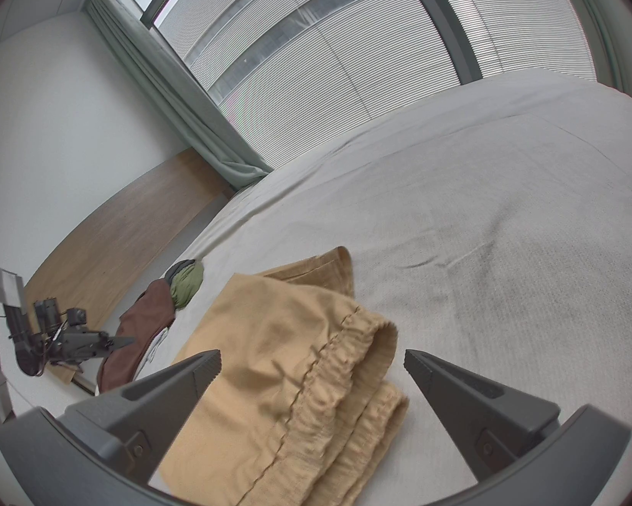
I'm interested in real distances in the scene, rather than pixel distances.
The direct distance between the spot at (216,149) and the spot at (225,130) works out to 0.136 meters.
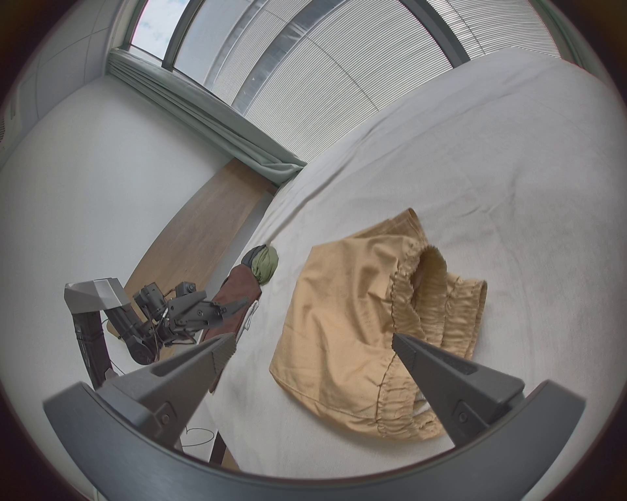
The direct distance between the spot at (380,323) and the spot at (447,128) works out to 0.419 meters.
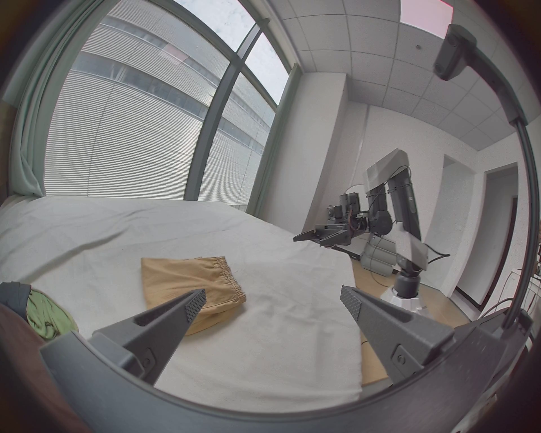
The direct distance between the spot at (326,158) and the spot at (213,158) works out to 1.490 meters.
